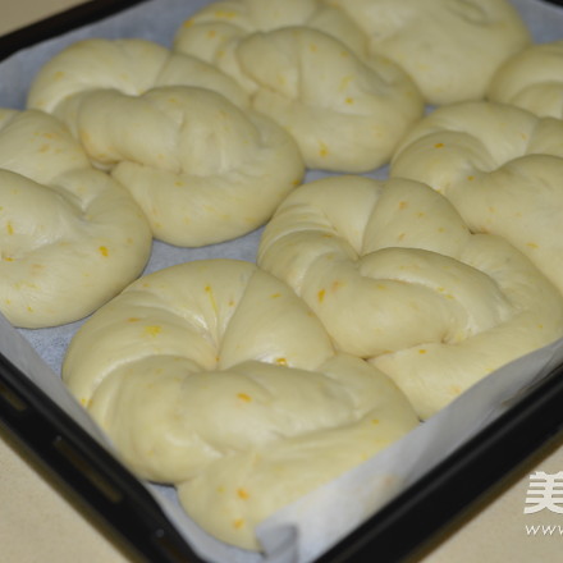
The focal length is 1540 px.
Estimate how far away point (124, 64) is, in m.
0.666
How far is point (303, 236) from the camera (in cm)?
58.9
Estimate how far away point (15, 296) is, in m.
0.582
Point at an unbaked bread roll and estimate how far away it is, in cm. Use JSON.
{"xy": [229, 392], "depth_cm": 51.4}
